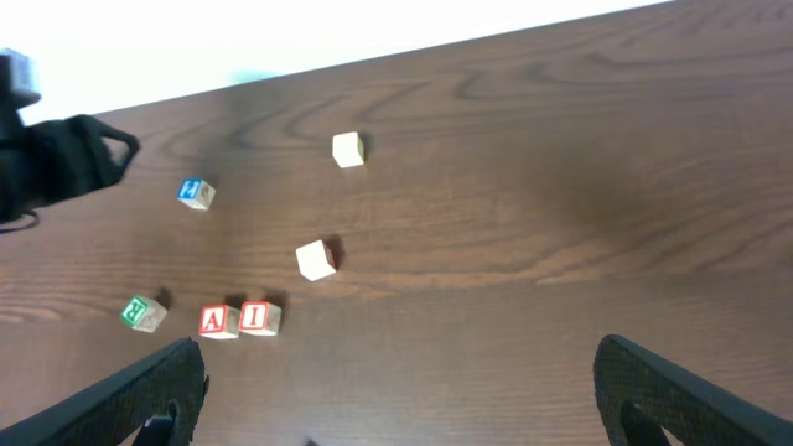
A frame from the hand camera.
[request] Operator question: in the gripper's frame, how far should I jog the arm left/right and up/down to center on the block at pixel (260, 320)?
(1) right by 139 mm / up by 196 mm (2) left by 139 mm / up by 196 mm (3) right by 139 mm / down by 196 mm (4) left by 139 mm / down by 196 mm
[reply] (4)
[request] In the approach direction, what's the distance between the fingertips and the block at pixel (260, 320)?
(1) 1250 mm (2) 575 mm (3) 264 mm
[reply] (3)
